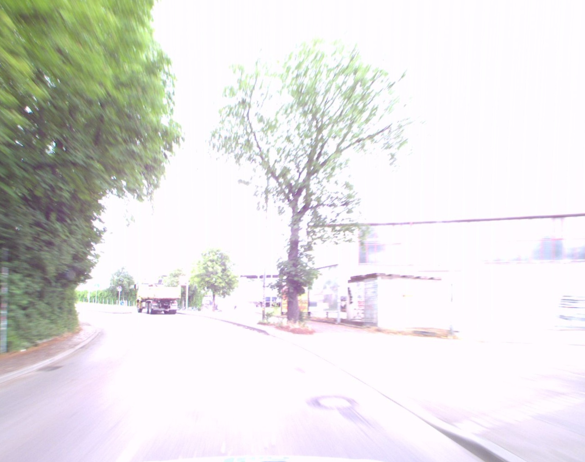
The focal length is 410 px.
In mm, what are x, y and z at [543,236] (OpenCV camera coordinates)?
(21731, 828, 39058)

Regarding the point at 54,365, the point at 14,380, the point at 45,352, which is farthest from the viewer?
the point at 45,352

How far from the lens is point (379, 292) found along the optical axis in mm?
19010

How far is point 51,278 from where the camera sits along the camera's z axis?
15.3 m

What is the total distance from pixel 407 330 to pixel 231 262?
4069 cm

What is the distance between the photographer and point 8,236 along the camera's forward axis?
11.6 meters

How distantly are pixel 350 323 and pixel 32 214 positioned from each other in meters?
15.2

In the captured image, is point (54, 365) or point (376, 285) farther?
point (376, 285)

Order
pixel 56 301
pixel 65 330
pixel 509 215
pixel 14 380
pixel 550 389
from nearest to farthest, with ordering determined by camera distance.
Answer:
pixel 550 389, pixel 14 380, pixel 56 301, pixel 65 330, pixel 509 215

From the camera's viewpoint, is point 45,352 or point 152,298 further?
point 152,298

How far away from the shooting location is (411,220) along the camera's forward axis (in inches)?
1629

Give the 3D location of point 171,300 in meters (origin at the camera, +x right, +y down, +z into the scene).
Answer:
(-11.37, 6.45, 36.64)

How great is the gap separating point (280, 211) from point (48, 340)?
420 inches

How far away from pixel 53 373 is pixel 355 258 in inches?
1397

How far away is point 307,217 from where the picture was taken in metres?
19.5

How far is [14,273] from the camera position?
11221 mm

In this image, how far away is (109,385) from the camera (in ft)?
23.1

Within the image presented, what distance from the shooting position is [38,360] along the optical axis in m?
9.74

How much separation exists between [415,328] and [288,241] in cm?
724

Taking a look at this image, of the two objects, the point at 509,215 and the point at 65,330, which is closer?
the point at 65,330

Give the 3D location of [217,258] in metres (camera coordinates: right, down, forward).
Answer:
(-10.62, 3.93, 56.16)

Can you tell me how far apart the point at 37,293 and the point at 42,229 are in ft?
8.33

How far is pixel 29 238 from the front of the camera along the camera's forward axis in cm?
1163
